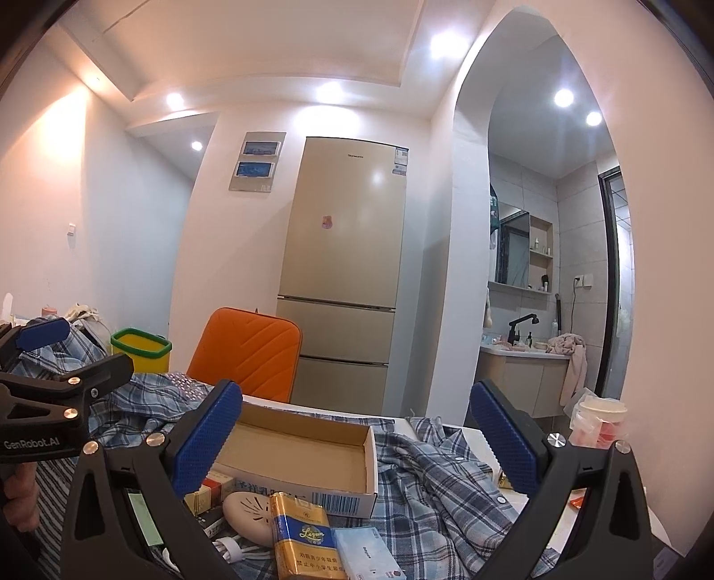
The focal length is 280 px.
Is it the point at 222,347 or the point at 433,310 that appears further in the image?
the point at 433,310

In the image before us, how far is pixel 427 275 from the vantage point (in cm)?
160.1

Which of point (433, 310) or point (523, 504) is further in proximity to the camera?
point (433, 310)

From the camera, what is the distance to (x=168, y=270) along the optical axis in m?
2.871

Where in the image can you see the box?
(299,451)

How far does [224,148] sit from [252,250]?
886 millimetres

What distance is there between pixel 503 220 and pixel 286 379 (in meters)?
1.850

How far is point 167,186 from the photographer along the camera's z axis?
2.563 m

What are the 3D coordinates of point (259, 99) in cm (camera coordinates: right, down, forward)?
(-77.3, -160.5, 164.2)

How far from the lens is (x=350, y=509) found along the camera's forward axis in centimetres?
22.3

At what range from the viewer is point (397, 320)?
171.5 centimetres

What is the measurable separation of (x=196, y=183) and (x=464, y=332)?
2029 mm

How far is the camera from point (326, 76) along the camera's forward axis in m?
1.416

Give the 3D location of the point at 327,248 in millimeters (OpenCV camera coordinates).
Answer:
(-128, -229, 1179)

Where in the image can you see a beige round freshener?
(246,513)

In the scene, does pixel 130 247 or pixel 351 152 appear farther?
pixel 130 247

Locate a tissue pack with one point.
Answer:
[366,553]

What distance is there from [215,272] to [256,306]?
14.70 inches

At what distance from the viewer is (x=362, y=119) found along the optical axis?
171.3 centimetres

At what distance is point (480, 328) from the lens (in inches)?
50.84
